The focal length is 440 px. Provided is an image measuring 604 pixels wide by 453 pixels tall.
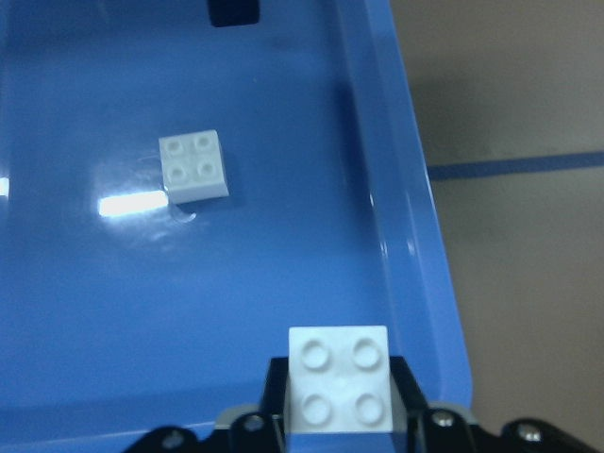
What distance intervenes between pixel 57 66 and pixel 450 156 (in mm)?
252

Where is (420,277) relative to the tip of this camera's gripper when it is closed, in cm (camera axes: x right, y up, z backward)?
(4.5, 3.3, -5.4)

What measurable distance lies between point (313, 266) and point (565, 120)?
18.6 cm

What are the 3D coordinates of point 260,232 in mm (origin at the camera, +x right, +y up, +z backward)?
(-24, -3, -248)

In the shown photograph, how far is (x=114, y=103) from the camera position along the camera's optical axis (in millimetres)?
270

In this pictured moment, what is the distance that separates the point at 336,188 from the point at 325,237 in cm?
3.1

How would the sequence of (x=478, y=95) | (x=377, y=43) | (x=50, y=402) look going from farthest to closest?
(x=478, y=95)
(x=377, y=43)
(x=50, y=402)

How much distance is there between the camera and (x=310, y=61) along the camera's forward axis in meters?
0.283

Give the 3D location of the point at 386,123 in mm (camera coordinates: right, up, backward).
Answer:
(45, 57, -241)

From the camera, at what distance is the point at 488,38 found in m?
0.294

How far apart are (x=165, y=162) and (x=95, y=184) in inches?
1.98

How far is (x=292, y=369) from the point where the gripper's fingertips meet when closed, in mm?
29

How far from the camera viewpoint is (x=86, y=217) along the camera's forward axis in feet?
0.814

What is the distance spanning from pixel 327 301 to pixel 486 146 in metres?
0.138

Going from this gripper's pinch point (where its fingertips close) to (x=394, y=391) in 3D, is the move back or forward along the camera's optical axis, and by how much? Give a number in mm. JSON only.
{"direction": "back", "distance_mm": 23}

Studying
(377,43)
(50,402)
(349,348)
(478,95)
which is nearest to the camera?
(349,348)

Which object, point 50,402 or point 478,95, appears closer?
point 50,402

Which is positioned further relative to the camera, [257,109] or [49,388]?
[257,109]

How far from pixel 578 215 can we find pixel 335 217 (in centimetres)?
14.4

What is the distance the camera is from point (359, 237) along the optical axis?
9.80 inches

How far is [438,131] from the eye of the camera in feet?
0.892

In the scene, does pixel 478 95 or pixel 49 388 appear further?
pixel 478 95

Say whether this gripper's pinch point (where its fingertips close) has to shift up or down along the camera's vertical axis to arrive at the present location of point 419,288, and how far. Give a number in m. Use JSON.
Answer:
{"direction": "up", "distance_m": 0.027}

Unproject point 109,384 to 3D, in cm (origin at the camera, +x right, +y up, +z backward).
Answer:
(-9.9, -8.0, -22.3)

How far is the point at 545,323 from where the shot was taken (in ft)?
0.782

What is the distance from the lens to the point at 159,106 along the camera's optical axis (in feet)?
0.886

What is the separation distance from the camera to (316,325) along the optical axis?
0.234 m
